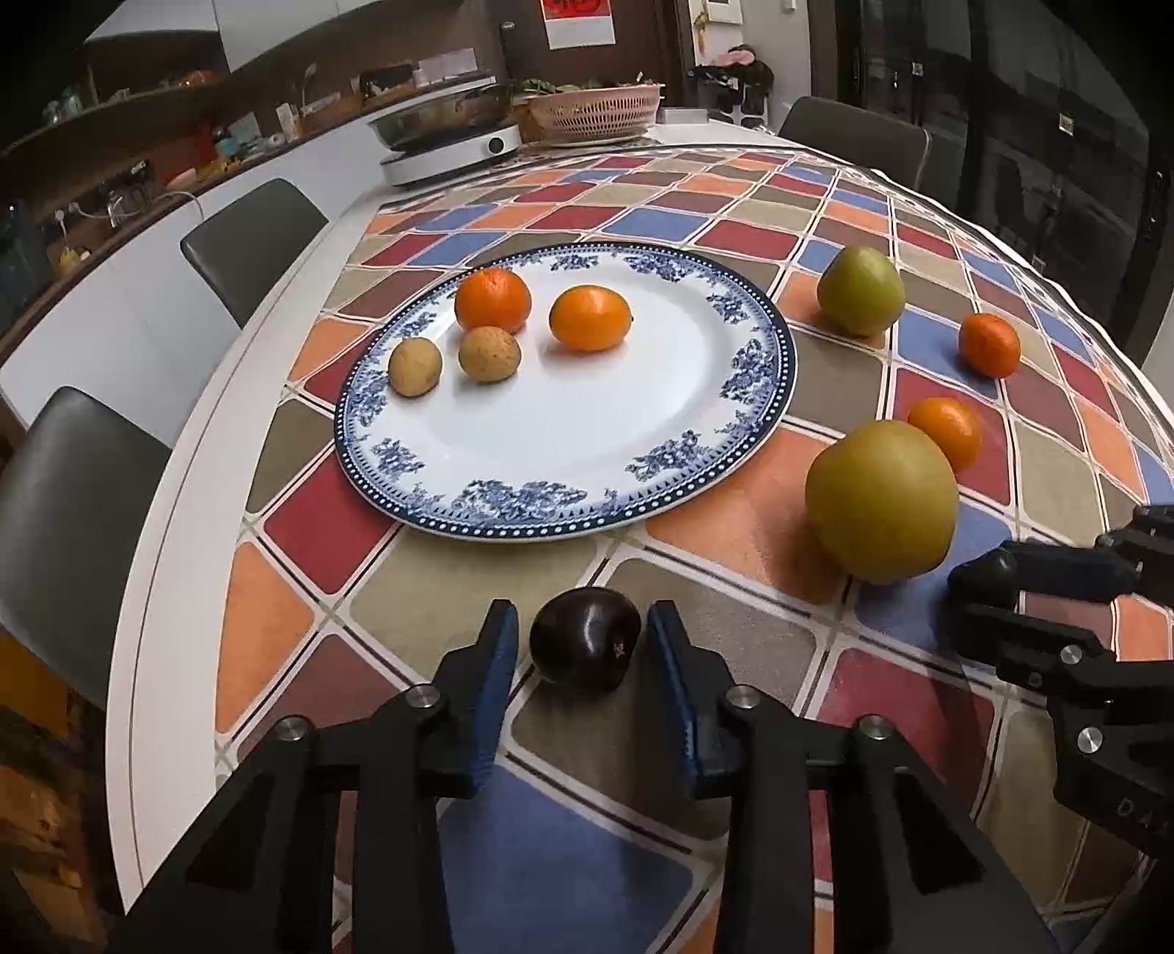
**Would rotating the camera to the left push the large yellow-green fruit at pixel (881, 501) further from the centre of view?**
Yes.

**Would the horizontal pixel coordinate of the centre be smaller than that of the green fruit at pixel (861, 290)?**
Yes.

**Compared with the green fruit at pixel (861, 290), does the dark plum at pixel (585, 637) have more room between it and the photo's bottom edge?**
No.

